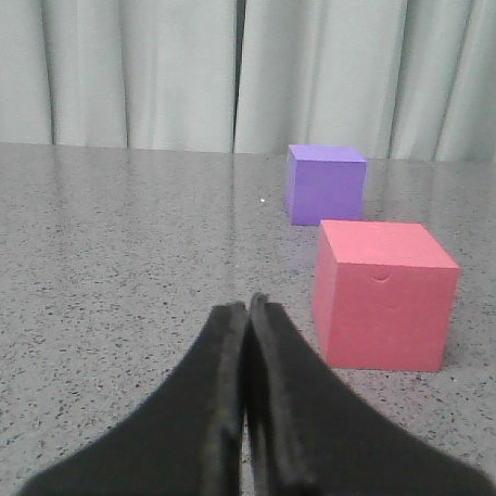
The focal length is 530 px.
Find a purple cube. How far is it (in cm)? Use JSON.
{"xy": [326, 174], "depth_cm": 45.7}
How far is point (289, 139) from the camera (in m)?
0.744
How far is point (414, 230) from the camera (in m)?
0.302
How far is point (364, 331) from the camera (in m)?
0.270
